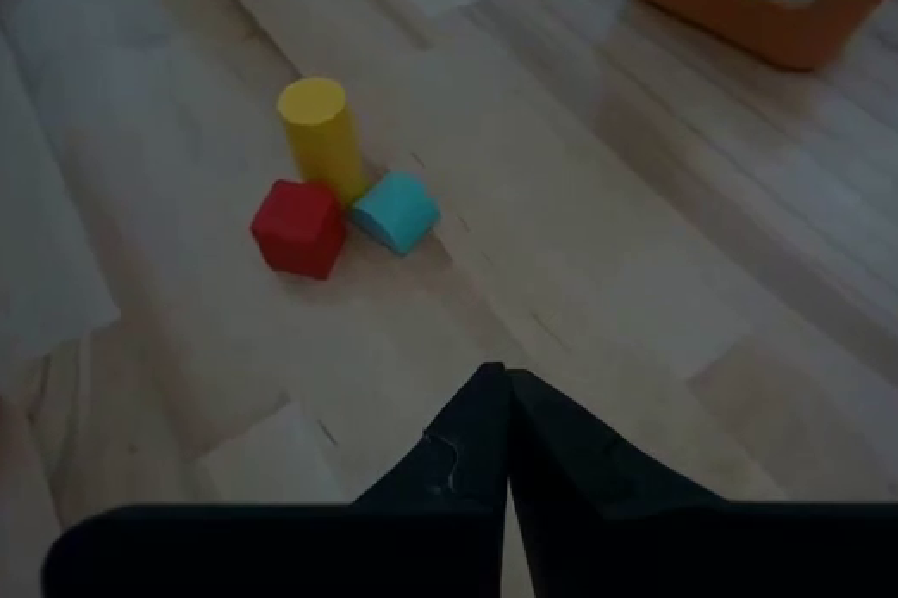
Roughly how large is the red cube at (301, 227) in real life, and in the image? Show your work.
Real size: about 4.0 cm
Edges: (255, 217), (343, 237)
Size in pixels = sqrt((343 - 255)^2 + (237 - 217)^2) = 90 px
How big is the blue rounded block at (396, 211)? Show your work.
Real size: about 3.4 cm
Edges: (373, 235), (423, 185)
Size in pixels = sqrt((423 - 373)^2 + (235 - 185)^2) = 71 px
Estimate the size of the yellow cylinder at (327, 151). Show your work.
Real size: about 6.1 cm
Edges: (303, 78), (346, 207)
Size in pixels = sqrt((346 - 303)^2 + (207 - 78)^2) = 136 px
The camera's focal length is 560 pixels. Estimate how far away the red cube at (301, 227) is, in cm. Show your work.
Depth = focal length * real size / size in pixels = 560 * 4.0 / 90 = 24.9 cm
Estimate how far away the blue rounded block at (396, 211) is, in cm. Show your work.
Depth = focal length * real size / size in pixels = 560 * 3.4 / 71 = 26.8 cm
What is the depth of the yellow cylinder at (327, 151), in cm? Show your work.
Depth = focal length * real size / size in pixels = 560 * 6.1 / 136 = 25.1 cm
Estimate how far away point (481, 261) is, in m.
0.268
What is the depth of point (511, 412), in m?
0.084
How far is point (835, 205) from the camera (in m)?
0.287
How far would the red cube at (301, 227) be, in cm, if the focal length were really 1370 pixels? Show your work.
Depth = focal length * real size / size in pixels = 1370 * 4.0 / 90 = 60.9 cm
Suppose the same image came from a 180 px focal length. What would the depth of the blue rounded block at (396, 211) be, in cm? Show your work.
Depth = focal length * real size / size in pixels = 180 * 3.4 / 71 = 8.6 cm
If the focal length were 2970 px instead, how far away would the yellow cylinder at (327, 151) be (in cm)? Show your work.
Depth = focal length * real size / size in pixels = 2970 * 6.1 / 136 = 133.2 cm
